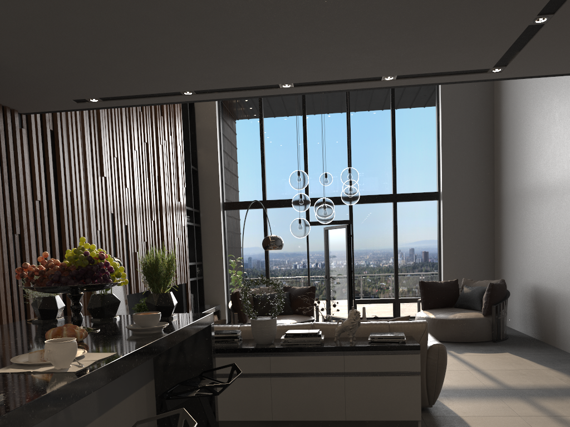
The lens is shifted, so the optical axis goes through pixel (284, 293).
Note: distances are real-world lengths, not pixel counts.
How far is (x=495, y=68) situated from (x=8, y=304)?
13.0 feet

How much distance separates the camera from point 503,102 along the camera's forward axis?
8.52 metres

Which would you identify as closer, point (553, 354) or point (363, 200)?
point (553, 354)

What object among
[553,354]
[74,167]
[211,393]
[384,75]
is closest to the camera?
[211,393]

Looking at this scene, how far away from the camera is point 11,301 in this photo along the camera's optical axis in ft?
12.4

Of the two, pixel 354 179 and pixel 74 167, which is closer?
pixel 74 167

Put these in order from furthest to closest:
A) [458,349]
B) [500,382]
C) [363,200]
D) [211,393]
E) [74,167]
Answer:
[363,200] → [458,349] → [500,382] → [74,167] → [211,393]

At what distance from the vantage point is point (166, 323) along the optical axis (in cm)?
185

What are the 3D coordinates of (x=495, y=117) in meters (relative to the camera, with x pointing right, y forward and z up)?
(3.87, 8.95, 3.22)

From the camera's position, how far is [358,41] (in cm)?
285

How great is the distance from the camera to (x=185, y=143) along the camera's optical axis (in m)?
9.17

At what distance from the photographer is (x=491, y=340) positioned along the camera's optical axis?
7394mm

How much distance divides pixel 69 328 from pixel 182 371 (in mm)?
837

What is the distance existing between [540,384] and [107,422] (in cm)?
453

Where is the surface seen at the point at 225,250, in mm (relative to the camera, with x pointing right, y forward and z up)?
(-1206, 9913, 861)

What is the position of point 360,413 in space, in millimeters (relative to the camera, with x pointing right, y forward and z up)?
(584, 3773, -940)

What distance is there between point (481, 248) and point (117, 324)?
8.50 m

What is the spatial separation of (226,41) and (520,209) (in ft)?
21.5

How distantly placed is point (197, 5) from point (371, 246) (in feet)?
25.1

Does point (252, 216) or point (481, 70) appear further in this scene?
point (252, 216)

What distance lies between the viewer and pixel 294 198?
623 centimetres

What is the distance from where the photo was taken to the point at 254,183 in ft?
32.3

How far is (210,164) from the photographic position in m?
9.64
